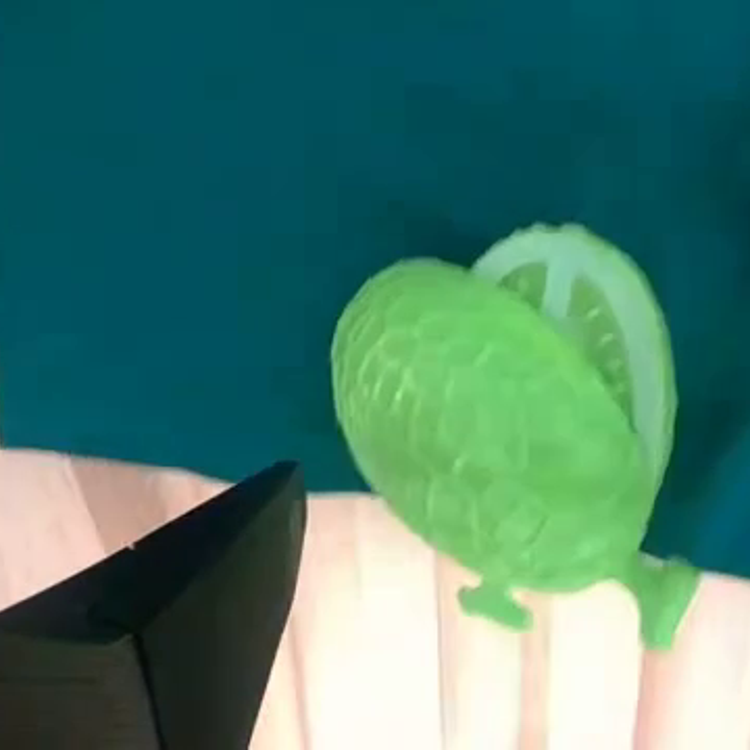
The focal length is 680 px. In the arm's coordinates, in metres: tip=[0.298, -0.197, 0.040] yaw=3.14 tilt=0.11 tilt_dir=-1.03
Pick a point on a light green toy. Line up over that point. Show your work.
Light green toy: at (503, 426)
Spot straight below the gripper: (530, 494)
Offset right in the picture ≈ -0.005 m
Offset up in the picture ≈ 0.011 m
Picture right, in the arm's axes = (cos(yaw), sin(yaw)) = (cos(3.14), sin(3.14)) = (-1.000, 0.002)
Picture up, in the arm's axes = (-sin(yaw), cos(yaw)) = (-0.002, -1.000)
Move = offset right · picture right + offset up · picture up = -0.005 · (-1.000, 0.002) + 0.011 · (-0.002, -1.000) = (0.005, -0.011) m
New position = tip + move = (0.298, -0.197) + (0.005, -0.011) = (0.303, -0.208) m
Distance to move = √(0.005² + (-0.011)²) = 0.012 m
Lined up to begin with (within 0.02 m)? 0.012 < 0.02, so yes
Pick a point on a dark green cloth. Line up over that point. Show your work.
Dark green cloth: at (428, 144)
Spot straight below the gripper: (530, 494)
Offset right in the picture ≈ -0.020 m
Offset up in the picture ≈ 0.056 m
Picture right, in the arm's axes = (cos(yaw), sin(yaw)) = (cos(3.14), sin(3.14)) = (-1.000, 0.002)
Picture up, in the arm's axes = (-sin(yaw), cos(yaw)) = (-0.002, -1.000)
Move = offset right · picture right + offset up · picture up = -0.020 · (-1.000, 0.002) + 0.056 · (-0.002, -1.000) = (0.020, -0.056) m
New position = tip + move = (0.298, -0.197) + (0.020, -0.056) = (0.318, -0.253) m
Distance to move = √(0.020² + (-0.056)²) = 0.059 m
Lined up to begin with (within 0.02 m)? 0.059 ≥ 0.02, so no
